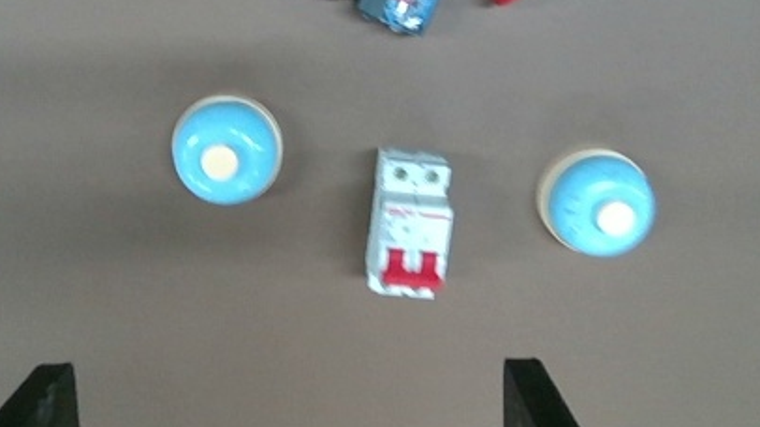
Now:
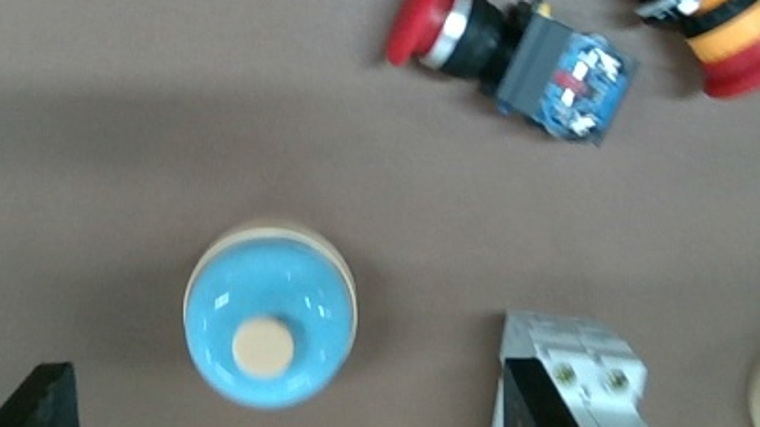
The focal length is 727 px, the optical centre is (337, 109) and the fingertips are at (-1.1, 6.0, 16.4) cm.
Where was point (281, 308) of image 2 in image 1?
[230, 142]
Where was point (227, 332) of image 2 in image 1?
[197, 155]
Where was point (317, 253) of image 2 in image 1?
[254, 110]
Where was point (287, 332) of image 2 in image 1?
[233, 154]
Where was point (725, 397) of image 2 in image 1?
[520, 198]
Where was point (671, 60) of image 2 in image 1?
out of view
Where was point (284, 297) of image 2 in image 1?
[232, 136]
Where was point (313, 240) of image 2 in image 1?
[252, 103]
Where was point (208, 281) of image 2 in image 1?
[186, 127]
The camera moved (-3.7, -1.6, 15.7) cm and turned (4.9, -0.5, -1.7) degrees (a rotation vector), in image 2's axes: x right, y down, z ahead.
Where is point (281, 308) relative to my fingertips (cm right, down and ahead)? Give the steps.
Match in image 1: (230, 142)
Lens distortion: small
With the camera's turn undone = (230, 142) rotated by (-4.9, 0.5, 1.7) degrees = (234, 201)
Disparity in y = 201 - 308 = -107 px
Pixels from centre = 201 - 109 = 92 px
Depth = (focal length × move down - pixels from centre × move ahead) / disparity = (727 × (-1.6) - 92 × 15.7) / (-107) = (-1163.2 - 1444.4) / (-107) = -2607.6 / (-107) = 24.4 cm
Right of the camera = (x - centre x) × depth / focal length = (281 - 337) × 24.4 / 727 = -1.9 cm
Down from the camera = (y - centre y) × depth / focal length = (308 - 109) × 24.4 / 727 = 6.7 cm
From the fingertips = (right, down, depth) - fingertips = (-1.9, 6.7, 24.4) - (-1.1, 6.0, 16.4) = (-0.8, 0.7, 8.0) cm
Between the fingers? no
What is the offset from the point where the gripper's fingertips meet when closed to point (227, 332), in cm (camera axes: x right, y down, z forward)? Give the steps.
Match in image 1: (197, 155)
Lens distortion: small
With the camera's turn undone = (197, 155) rotated by (-4.9, 0.5, 1.7) degrees = (200, 214)
Disparity in y = 214 - 332 = -118 px
Pixels from centre = 214 - 109 = 105 px
Depth = (focal length × move down - pixels from centre × move ahead) / disparity = (727 × (-1.6) - 105 × 15.7) / (-118) = (-1163.2 - 1648.5) / (-118) = -2811.7 / (-118) = 23.8 cm
Right of the camera = (x - centre x) × depth / focal length = (227 - 337) × 23.8 / 727 = -3.6 cm
Down from the camera = (y - centre y) × depth / focal length = (332 - 109) × 23.8 / 727 = 7.3 cm
From the fingertips = (right, down, depth) - fingertips = (-3.6, 7.3, 23.8) - (-1.1, 6.0, 16.4) = (-2.5, 1.3, 7.4) cm
Between the fingers? no
